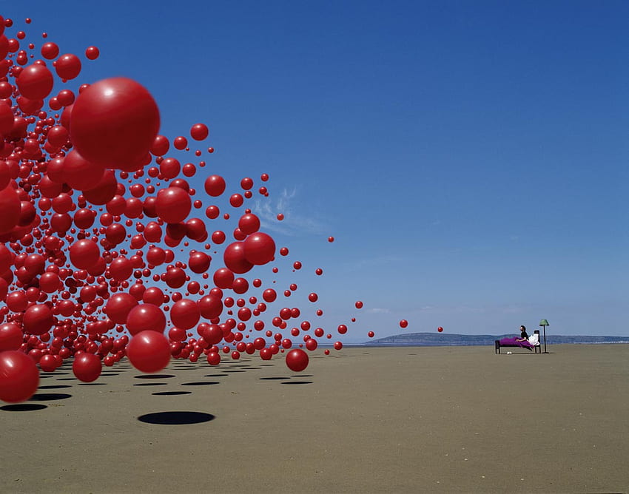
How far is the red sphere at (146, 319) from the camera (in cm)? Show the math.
Edge pixels: (126, 321), (166, 321)
True size ~ 38.0 cm
Apparent size = 166 - 126 = 40 px
Focal length ~ 540 px
Depth = focal length * true size / apparent size = 540 * 38.0 / 40 = 513.0 cm
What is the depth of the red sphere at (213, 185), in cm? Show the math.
Edge pixels: (215, 174), (215, 197)
True size ~ 30.9 cm
Apparent size = 197 - 174 = 23 px
Depth = focal length * true size / apparent size = 540 * 30.9 / 23 = 725.5 cm
